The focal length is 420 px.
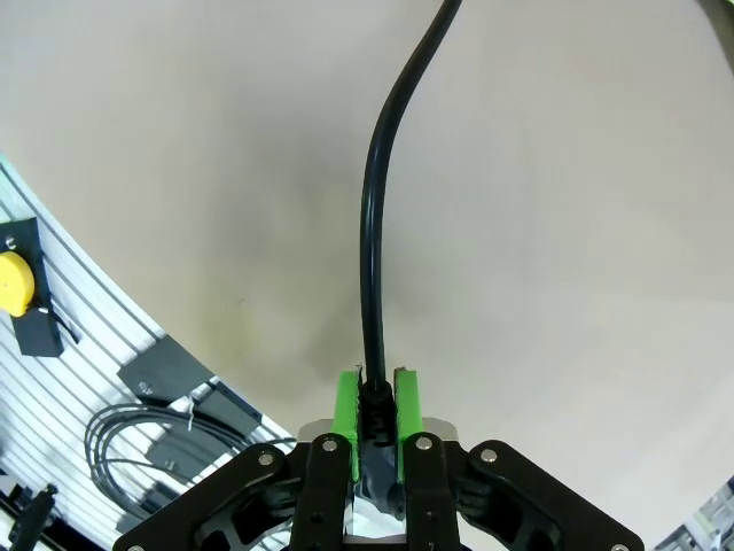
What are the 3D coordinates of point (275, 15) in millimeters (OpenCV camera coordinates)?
(-43, -125, 163)

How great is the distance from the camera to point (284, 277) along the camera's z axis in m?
0.21

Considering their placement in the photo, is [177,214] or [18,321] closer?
[177,214]

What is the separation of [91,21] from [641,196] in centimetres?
32.4

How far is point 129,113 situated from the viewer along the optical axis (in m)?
0.17

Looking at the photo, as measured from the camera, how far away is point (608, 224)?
0.702 feet

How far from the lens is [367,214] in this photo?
0.12 metres

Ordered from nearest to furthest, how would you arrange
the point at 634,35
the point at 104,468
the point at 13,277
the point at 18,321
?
1. the point at 634,35
2. the point at 13,277
3. the point at 18,321
4. the point at 104,468

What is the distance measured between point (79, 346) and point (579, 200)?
455 mm

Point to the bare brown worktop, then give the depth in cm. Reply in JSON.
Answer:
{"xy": [551, 230], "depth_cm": 21.2}

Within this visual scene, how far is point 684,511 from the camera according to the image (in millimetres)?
363

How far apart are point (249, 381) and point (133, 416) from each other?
23.8 cm

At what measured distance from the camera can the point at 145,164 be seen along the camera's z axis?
0.593ft

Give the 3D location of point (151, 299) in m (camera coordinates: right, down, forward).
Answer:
(-0.116, 0.008, 0.204)

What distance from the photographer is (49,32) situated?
0.479 feet

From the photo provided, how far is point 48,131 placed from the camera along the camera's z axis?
0.544 ft

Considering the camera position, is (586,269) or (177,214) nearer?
(177,214)

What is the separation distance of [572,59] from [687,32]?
4.16 inches
